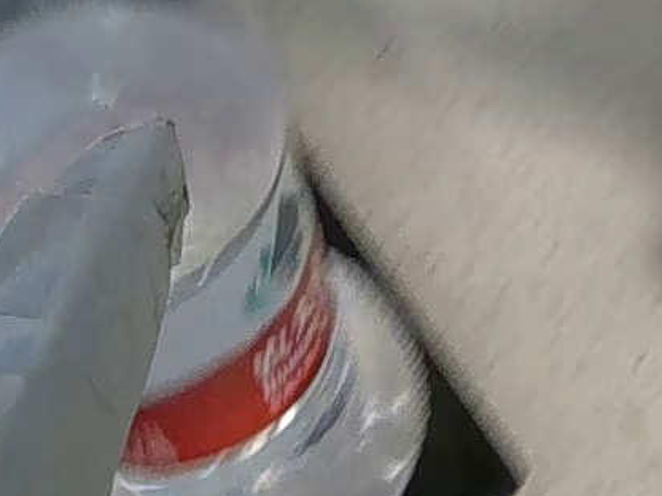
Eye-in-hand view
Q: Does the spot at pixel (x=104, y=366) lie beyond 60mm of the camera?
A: yes
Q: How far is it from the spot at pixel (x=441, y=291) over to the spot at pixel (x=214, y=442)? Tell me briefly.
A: The distance of the spot at pixel (x=441, y=291) from the spot at pixel (x=214, y=442) is about 111mm.
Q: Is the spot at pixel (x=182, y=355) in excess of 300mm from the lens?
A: no
